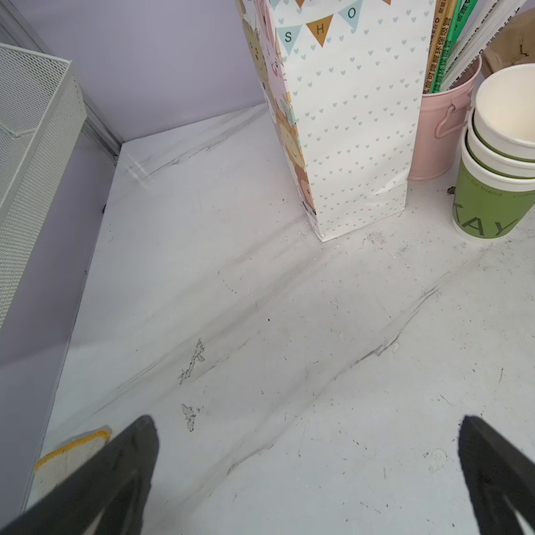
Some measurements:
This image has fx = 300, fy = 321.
Input: How far away is the white patterned paper bag at pixel (338, 54) from the hand's fingertips in inches? Answer in a sentence.
Output: The gap is 8.8 in.
